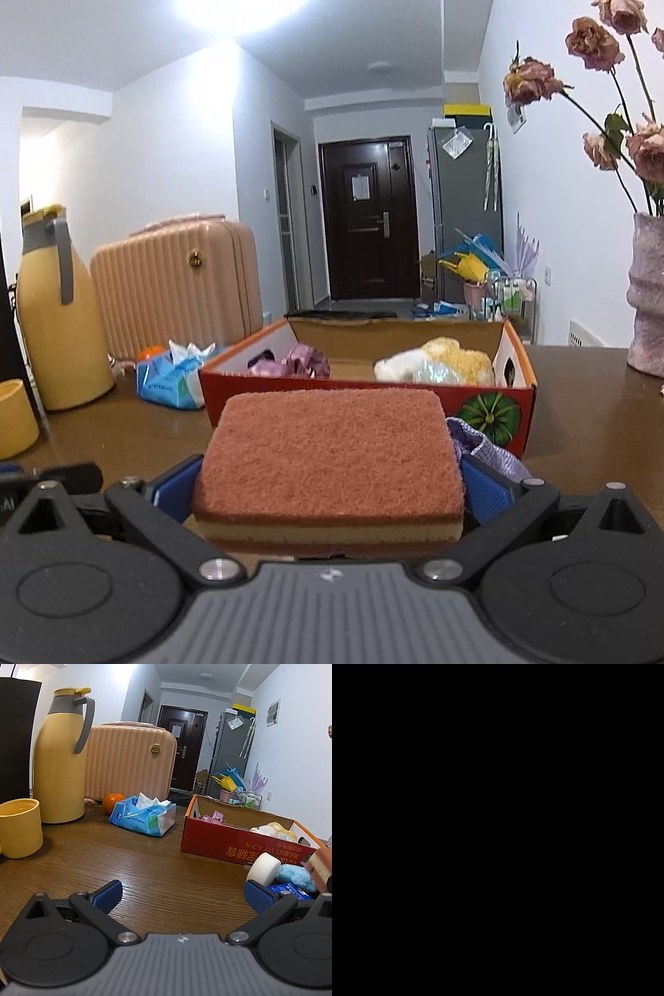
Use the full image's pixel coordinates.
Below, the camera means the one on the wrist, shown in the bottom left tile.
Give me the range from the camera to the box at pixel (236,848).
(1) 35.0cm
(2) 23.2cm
1

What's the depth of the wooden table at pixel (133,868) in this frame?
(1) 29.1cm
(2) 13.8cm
1

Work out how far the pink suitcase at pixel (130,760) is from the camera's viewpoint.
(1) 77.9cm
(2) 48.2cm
2

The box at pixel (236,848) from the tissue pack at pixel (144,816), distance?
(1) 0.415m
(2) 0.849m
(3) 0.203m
3

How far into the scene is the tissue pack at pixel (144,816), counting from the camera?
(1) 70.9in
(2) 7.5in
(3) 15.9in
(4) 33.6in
3

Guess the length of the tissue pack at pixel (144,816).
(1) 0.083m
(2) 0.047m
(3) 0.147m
3

